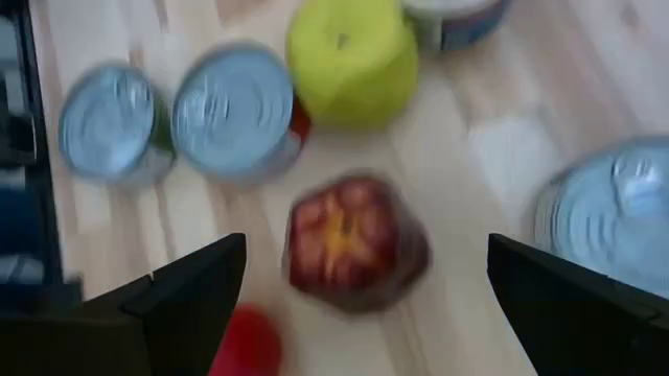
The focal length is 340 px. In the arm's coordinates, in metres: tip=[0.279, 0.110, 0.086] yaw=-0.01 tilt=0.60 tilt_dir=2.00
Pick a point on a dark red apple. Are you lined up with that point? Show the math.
Dark red apple: pixel (352, 242)
Spot straight below the gripper: (379, 247)
Error right in the picture ~ -0.010 m
Error up in the picture ~ 0.002 m
Picture right, in the arm's axes = (cos(yaw), sin(yaw)) = (cos(-0.01), sin(-0.01)) = (1.000, -0.010)
Picture up, in the arm's axes = (-sin(yaw), cos(yaw)) = (0.010, 1.000)
Move = error right * picture right + error up * picture up = -0.010 * (1.000, -0.010) + 0.002 * (0.010, 1.000) = (-0.010, 0.002) m
Goal = tip + move = (0.279, 0.110) + (-0.010, 0.002) = (0.269, 0.112) m
Distance to move = sqrt((-0.010)**2 + 0.002**2) = 0.010 m
Lined up (within 0.02 m)? 0.010 < 0.02, so yes
